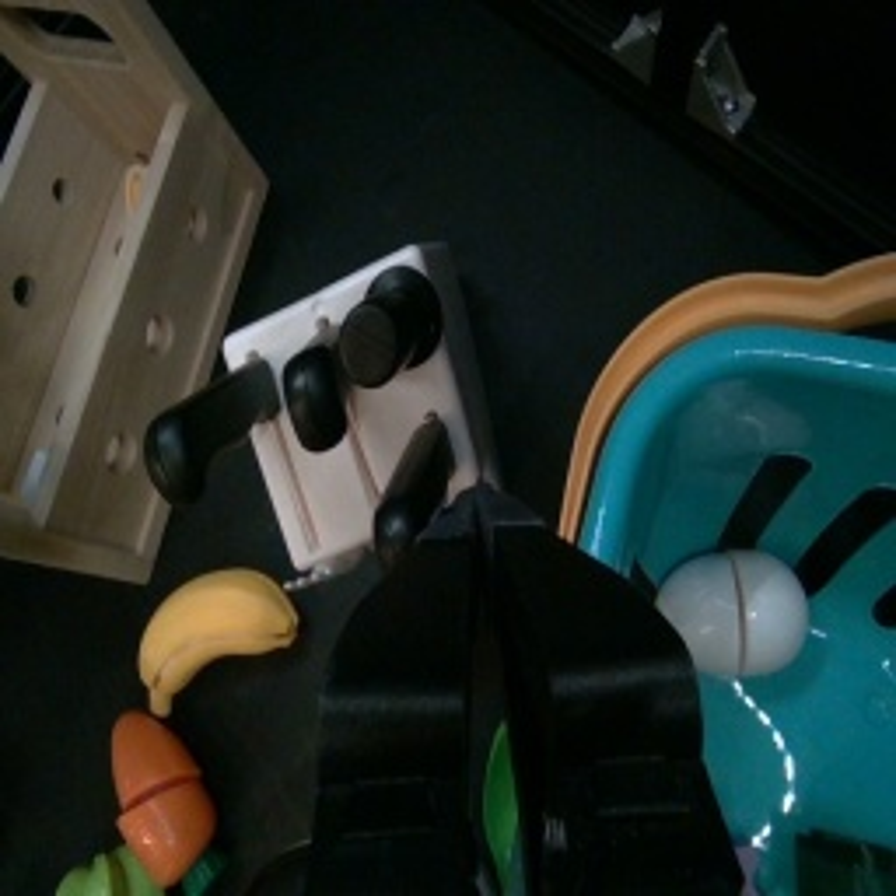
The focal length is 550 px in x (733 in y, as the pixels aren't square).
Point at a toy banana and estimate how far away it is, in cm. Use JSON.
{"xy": [218, 635], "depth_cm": 28.0}
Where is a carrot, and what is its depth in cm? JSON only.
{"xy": [148, 799], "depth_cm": 26.3}
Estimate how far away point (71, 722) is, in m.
0.32
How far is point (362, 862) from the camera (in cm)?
6.6
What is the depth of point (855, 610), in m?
0.23
